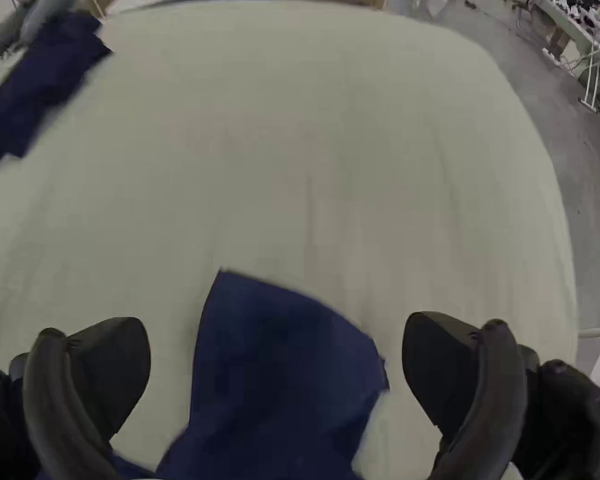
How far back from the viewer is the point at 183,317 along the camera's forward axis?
175mm

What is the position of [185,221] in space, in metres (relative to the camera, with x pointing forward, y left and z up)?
(0.196, 0.091, 0.013)

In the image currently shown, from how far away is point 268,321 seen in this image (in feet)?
0.530

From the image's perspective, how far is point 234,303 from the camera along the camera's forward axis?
0.549ft

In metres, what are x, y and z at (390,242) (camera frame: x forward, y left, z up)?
(0.205, -0.073, -0.004)

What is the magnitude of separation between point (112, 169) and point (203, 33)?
243 millimetres

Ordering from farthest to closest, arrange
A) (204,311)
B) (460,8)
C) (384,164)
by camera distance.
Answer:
(460,8) → (384,164) → (204,311)

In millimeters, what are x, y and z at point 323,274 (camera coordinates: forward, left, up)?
(194, -17, -26)

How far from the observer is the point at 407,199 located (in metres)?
0.218

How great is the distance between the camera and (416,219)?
8.41 inches

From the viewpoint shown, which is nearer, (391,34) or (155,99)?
(155,99)

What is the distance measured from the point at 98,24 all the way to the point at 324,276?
54.0 cm

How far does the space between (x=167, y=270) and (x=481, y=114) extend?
40.1 centimetres

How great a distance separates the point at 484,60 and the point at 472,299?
431 millimetres

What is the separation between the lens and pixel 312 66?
0.262m

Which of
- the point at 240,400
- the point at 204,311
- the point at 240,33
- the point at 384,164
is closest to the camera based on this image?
the point at 240,400

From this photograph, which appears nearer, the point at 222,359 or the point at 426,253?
the point at 222,359

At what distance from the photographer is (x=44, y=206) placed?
183mm

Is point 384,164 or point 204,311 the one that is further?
point 384,164

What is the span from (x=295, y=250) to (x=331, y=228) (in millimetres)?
33

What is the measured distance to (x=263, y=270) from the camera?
0.627 feet

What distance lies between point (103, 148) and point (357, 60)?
32.1 centimetres

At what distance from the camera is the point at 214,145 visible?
21.8 centimetres
